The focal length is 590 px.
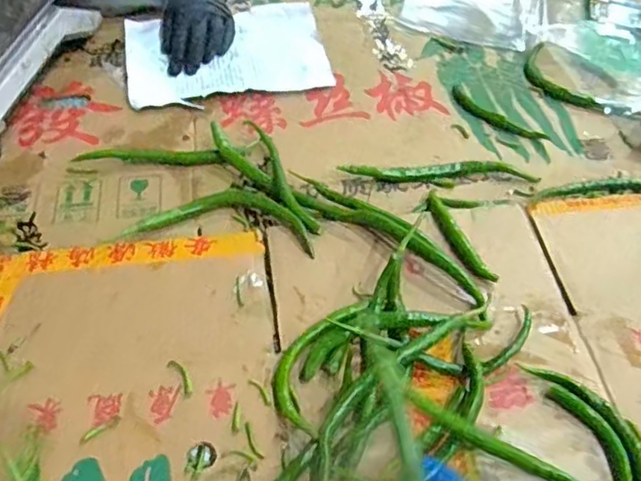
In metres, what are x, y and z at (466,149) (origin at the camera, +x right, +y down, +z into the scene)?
(0.182, -0.112, 0.741)

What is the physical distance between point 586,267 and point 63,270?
1.776ft

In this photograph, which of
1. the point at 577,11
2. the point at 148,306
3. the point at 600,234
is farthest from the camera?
the point at 577,11

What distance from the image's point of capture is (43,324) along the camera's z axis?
56.8 centimetres

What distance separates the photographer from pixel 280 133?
757 millimetres

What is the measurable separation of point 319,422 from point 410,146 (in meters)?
0.384

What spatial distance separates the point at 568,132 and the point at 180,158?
492 millimetres

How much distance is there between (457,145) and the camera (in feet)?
2.443

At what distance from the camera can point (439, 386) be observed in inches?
20.82

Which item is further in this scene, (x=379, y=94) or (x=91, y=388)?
(x=379, y=94)

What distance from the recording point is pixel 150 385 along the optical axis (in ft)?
1.727

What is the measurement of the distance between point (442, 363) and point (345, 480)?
143 millimetres

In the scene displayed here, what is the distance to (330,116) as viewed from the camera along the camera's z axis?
0.782m

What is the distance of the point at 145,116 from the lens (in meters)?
0.772

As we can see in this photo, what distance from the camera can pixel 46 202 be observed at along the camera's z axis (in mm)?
676

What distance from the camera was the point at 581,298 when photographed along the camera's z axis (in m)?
0.601

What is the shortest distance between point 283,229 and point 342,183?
0.104 metres

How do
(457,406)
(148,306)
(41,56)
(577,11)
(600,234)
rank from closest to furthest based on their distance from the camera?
1. (457,406)
2. (148,306)
3. (600,234)
4. (41,56)
5. (577,11)

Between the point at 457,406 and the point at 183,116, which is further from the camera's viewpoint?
the point at 183,116

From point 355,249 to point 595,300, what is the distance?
252 millimetres

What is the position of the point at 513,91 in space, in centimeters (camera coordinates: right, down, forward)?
(26.4, -20.3, 82.0)

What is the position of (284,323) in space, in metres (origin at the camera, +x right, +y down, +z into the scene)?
(-0.034, 0.080, 0.570)

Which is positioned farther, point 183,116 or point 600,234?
point 183,116
